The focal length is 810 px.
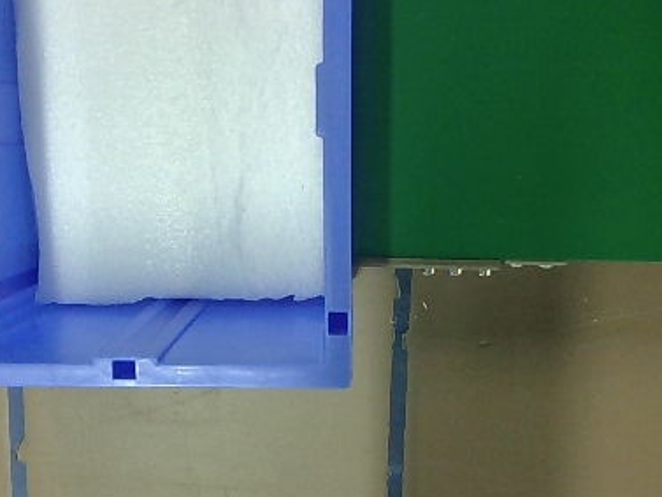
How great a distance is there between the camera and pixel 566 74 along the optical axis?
0.402m

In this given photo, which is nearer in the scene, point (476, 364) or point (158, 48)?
point (158, 48)

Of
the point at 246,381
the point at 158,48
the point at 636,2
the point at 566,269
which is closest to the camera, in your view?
the point at 246,381

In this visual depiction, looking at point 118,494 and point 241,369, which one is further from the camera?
point 118,494

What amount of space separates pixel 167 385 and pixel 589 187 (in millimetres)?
225

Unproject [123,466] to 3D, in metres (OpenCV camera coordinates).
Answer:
(-0.132, 0.139, 0.509)

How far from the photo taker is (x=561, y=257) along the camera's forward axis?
41.1 centimetres

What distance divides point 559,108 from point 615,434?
0.708 ft

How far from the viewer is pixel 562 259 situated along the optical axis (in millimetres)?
411

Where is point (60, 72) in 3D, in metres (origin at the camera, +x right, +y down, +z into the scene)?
(-0.147, -0.095, 0.442)

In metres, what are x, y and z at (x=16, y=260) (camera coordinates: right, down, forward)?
(-0.174, 0.007, 0.446)

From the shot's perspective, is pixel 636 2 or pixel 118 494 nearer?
pixel 636 2

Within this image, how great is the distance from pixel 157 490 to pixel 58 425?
75 millimetres

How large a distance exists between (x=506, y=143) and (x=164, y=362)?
196mm

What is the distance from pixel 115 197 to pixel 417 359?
0.202 metres

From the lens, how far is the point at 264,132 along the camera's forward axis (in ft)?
1.458

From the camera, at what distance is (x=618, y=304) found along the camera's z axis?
1.606 feet

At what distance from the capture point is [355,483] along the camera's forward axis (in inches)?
19.99

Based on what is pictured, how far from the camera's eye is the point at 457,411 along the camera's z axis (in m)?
0.500

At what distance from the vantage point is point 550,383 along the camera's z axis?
497 mm

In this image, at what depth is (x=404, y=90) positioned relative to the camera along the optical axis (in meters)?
0.402

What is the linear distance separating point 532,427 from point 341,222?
225mm

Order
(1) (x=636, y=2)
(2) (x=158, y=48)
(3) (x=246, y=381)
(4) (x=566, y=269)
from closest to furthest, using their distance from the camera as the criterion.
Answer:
(3) (x=246, y=381) → (1) (x=636, y=2) → (2) (x=158, y=48) → (4) (x=566, y=269)
